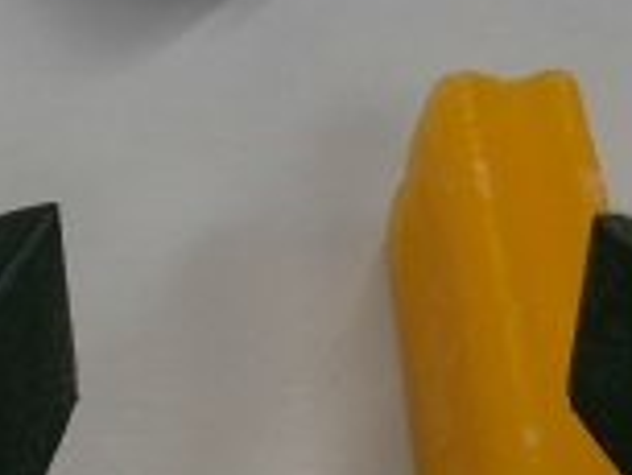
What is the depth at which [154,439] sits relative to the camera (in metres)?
0.205

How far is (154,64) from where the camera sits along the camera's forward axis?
0.258 metres

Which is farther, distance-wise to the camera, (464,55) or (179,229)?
(464,55)

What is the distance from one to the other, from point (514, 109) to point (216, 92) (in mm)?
100

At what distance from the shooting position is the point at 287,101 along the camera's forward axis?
0.840ft

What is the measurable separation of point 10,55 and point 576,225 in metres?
0.166

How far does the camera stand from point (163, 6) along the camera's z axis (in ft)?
0.882

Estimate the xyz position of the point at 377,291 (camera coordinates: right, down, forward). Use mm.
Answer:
(15, 14, 231)

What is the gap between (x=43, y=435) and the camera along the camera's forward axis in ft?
0.310

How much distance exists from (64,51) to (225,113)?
0.166ft

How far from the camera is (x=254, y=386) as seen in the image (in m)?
0.214

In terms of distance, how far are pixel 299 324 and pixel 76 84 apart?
0.095 metres

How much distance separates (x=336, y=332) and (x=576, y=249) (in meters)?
0.074

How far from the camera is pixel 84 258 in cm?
22.5

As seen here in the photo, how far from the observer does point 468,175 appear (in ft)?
0.572

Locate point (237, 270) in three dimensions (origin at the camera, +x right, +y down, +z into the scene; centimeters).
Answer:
(-2.0, 0.9, 22.9)

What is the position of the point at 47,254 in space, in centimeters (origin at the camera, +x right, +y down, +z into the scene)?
(-3.0, 0.2, 9.9)

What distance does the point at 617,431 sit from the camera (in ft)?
0.333

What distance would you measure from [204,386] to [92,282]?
0.128ft
